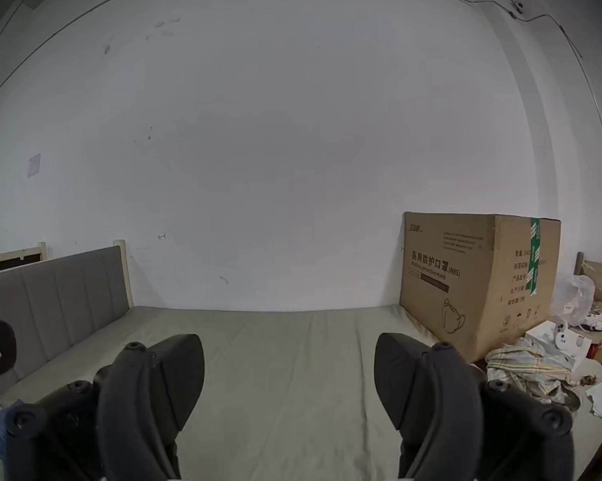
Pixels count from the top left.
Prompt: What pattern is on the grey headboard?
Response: Vertical seams or panels

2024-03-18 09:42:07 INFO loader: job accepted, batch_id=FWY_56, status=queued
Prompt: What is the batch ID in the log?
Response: The batch ID in the log is FWY_56.

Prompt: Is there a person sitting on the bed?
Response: No, nobody is there

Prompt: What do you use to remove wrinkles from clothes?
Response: An iron or a steamer

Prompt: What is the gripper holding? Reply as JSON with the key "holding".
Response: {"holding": null}

Prompt: Is the spot at pixel (291, 378) nearer the camera than the spot at pixel (332, 422) is?
Response: No

